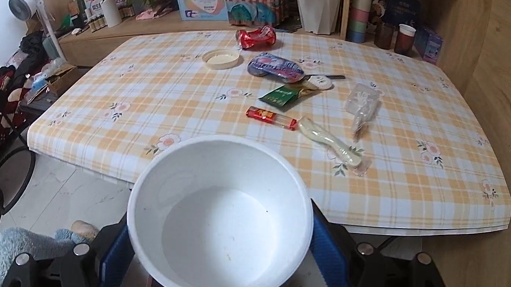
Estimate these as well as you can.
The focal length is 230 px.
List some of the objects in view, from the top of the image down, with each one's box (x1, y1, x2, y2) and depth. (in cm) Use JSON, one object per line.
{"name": "crushed red can", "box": [236, 26, 276, 49], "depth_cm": 54.8}
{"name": "purple snack package", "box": [247, 52, 305, 83], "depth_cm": 46.6}
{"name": "green snack packet", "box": [259, 76, 333, 107], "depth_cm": 39.5}
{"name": "clear plastic wrapper", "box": [345, 83, 380, 140], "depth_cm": 37.4}
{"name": "red snack wrapper", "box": [246, 106, 298, 131], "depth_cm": 36.1}

